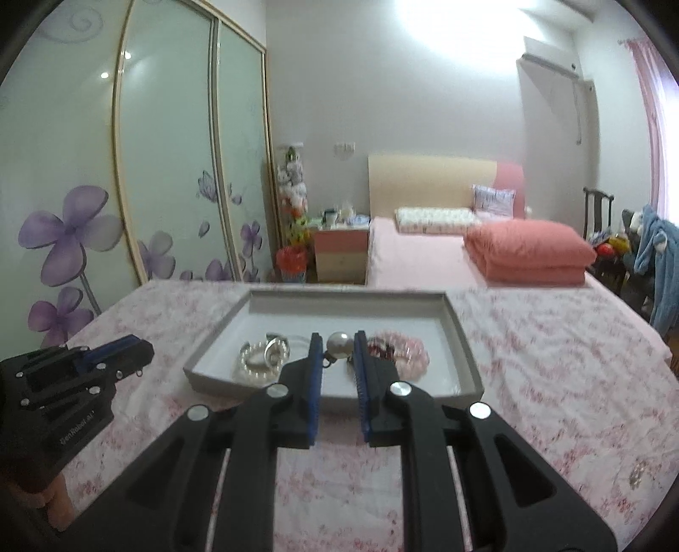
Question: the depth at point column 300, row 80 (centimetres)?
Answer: That's 188.2 cm.

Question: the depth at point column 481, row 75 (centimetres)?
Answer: That's 159.5 cm.

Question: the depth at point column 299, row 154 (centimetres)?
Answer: That's 210.4 cm.

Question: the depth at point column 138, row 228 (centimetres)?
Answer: That's 87.9 cm.

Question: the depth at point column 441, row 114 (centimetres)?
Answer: That's 184.9 cm.

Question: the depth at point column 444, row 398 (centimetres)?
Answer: That's 20.8 cm.

